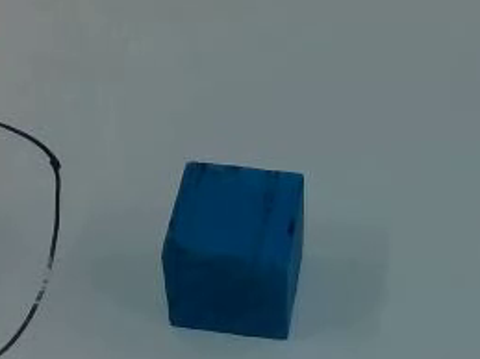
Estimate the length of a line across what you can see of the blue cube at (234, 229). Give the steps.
Physical size ≈ 6.9 cm
Opposite edges: (222, 332), (242, 167)
Size in pixels = √((242 − 222)² + (332 − 167)²) = 166 px
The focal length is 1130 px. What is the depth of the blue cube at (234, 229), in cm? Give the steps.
Distance = focal length × physical size / size in pixels = 1130 × 6.9 / 166 = 47.0 cm
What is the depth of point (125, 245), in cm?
50.2
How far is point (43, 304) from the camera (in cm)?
48.1
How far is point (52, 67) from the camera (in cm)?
57.9
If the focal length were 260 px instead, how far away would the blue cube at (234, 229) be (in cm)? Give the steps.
Distance = focal length × physical size / size in pixels = 260 × 6.9 / 166 = 10.8 cm
